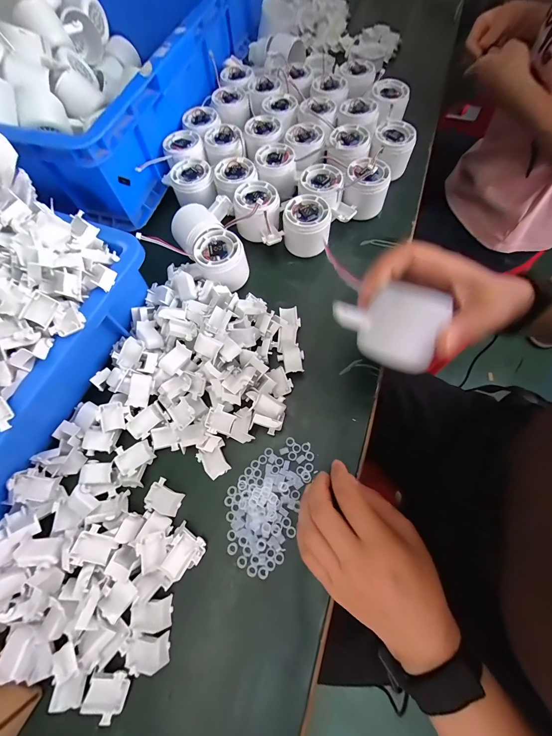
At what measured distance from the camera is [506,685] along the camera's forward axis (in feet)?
0.755

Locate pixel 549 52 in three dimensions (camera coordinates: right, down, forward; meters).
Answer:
(0.426, -0.492, 0.447)

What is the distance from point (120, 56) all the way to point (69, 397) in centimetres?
61.6

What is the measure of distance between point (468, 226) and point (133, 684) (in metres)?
0.881

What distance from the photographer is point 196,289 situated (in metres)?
0.334

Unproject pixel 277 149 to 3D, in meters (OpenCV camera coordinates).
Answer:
(0.002, -0.302, 0.396)

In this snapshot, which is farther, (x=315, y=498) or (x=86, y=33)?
(x=86, y=33)

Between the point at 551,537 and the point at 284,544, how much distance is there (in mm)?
253

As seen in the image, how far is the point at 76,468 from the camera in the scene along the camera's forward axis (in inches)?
11.31

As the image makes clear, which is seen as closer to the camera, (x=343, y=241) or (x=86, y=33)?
(x=343, y=241)

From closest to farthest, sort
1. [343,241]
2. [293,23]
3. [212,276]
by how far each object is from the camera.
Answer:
[212,276], [343,241], [293,23]

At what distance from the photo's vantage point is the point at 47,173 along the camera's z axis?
34.9 cm

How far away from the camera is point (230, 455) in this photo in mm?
290

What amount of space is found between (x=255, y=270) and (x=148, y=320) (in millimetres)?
144

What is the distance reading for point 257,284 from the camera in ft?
1.196

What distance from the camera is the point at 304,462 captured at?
28.0 centimetres

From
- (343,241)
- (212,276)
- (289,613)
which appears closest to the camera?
(289,613)

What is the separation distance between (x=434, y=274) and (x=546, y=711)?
343mm

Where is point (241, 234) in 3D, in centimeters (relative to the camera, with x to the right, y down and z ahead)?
(-4.7, -18.2, 39.1)

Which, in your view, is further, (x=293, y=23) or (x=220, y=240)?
(x=293, y=23)

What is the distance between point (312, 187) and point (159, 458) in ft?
1.203

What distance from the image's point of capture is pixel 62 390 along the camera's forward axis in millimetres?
303

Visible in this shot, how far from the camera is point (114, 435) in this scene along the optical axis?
0.944 ft
